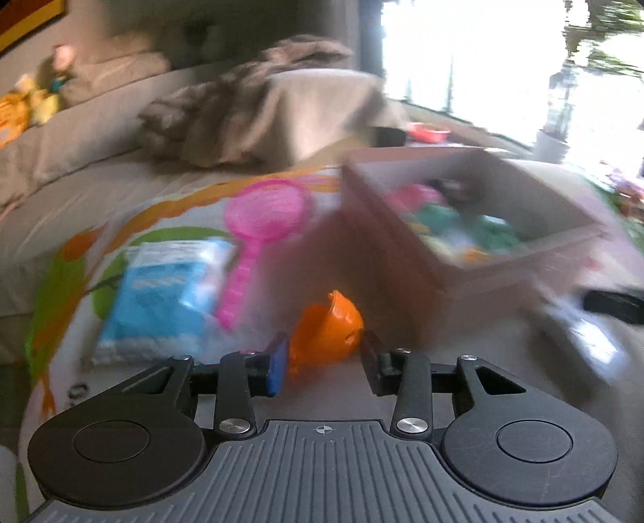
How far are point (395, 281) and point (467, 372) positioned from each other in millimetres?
132

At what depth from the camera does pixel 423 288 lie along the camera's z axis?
6.86 inches

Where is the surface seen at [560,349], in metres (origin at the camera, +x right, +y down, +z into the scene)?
(0.179, 0.062, 0.168)

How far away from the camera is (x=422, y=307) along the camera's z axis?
0.585 ft

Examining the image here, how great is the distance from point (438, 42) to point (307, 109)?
2.842 metres

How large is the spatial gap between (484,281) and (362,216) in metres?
0.131

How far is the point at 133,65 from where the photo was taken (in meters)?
0.787

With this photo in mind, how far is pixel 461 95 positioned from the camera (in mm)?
2354

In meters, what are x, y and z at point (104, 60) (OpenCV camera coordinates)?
(-0.873, -0.824, 0.745)

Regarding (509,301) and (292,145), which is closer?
(509,301)

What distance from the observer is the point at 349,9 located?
2.248 feet

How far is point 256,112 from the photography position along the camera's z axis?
0.546 metres

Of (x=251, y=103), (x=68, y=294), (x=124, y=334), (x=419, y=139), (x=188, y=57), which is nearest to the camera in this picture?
(x=124, y=334)

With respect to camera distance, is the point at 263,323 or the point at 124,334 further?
the point at 263,323

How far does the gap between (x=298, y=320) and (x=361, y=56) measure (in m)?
1.081

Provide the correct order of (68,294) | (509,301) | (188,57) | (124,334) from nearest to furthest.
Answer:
(124,334), (509,301), (68,294), (188,57)

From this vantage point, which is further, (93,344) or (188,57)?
(188,57)

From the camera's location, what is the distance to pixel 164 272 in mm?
181

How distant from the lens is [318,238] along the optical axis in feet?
0.923

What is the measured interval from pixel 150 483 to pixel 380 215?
0.209 m

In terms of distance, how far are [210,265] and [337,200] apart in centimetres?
17.9

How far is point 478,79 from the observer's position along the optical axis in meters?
2.088

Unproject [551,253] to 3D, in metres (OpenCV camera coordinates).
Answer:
(0.150, -0.008, 0.155)
